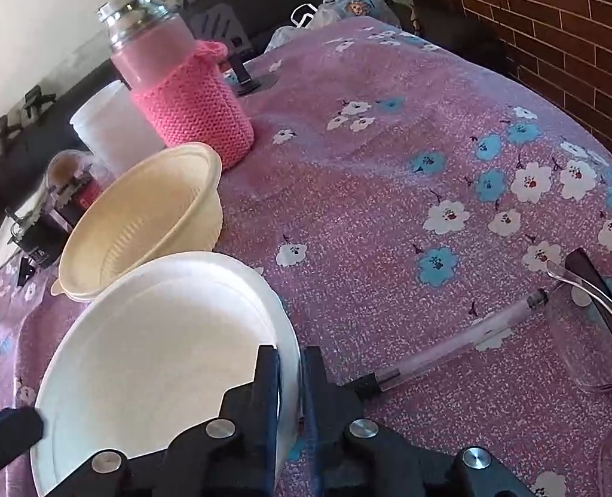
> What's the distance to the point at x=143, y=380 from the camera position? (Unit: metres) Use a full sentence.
From the look of it, the point at x=143, y=380 is 0.171 m from the camera.
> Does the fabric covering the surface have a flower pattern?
Yes, it is printed with flowers.
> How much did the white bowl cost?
The photo can't show its price.
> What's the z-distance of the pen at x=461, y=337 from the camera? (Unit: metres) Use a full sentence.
The depth at the pen at x=461, y=337 is 0.153 m.
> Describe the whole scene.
A black gripper is holding the rim of a white bowl over a surface covered in purple-pink floral fabric. A cream bowl, a white container and a pink bottle in a knitted sleeve stand behind it, while a pen and a pair of glasses lie to the right. A brick wall is visible in the background.
